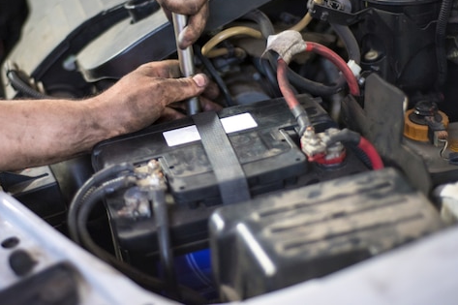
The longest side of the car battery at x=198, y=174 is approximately 22.3 cm.
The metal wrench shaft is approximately 1.6 cm in width.
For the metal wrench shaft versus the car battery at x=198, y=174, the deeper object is the metal wrench shaft.
